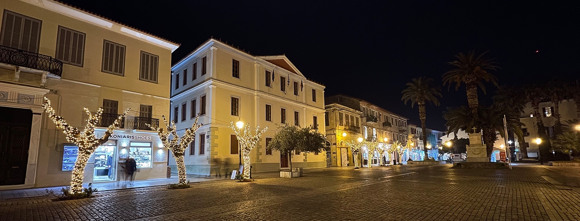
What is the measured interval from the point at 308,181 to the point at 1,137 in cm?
1708

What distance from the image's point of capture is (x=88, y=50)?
18192mm

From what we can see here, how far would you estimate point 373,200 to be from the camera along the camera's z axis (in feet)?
33.9

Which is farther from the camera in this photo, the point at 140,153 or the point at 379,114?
the point at 379,114

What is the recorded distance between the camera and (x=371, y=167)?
118ft

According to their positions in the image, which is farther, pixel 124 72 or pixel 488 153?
pixel 488 153

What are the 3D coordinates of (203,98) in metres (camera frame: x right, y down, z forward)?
(-8.13, -1.09, 26.67)

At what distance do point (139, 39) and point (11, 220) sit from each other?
16.1 m

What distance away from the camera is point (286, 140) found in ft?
76.8

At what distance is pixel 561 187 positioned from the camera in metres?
13.4

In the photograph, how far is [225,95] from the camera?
87.8ft

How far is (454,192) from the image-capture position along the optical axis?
12077mm

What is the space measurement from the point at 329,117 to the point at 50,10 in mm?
34972

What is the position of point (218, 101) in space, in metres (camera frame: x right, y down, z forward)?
(-6.50, -0.82, 25.79)

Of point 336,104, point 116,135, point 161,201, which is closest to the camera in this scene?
point 161,201

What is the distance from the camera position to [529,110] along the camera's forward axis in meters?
56.6

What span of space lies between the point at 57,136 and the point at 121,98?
13.8ft

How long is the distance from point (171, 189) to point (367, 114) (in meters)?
43.8

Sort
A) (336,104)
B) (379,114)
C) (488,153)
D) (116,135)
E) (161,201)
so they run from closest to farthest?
(161,201)
(116,135)
(488,153)
(336,104)
(379,114)

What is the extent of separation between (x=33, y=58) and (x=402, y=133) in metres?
66.7

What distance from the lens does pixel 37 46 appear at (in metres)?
16.0

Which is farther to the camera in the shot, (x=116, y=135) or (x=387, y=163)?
(x=387, y=163)

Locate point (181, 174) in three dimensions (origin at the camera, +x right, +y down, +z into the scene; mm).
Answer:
(-6222, 3681, 16311)
